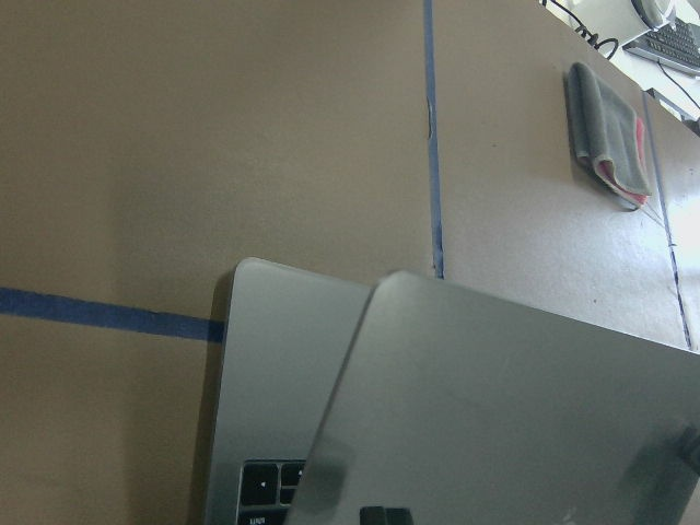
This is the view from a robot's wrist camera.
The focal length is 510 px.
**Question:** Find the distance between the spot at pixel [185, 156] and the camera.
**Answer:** 25.0 centimeters.

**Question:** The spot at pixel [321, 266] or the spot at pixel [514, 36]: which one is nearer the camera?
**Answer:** The spot at pixel [321, 266].

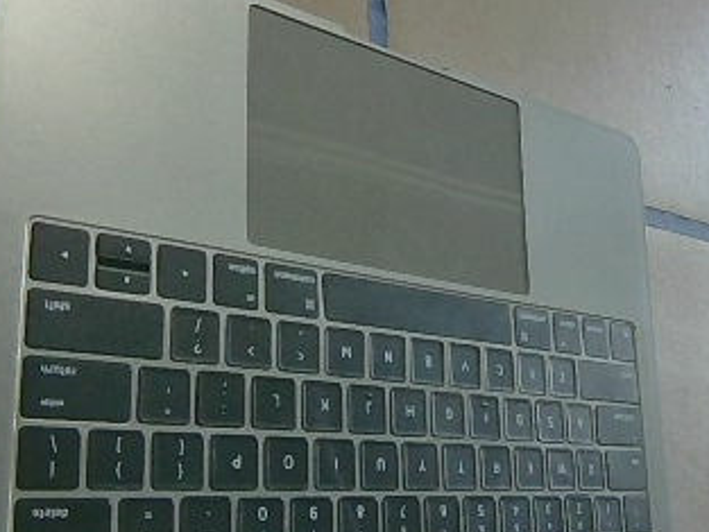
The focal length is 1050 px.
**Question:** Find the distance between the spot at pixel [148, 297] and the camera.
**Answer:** 31.7 centimeters.

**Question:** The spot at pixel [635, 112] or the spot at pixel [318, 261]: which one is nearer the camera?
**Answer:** The spot at pixel [318, 261].

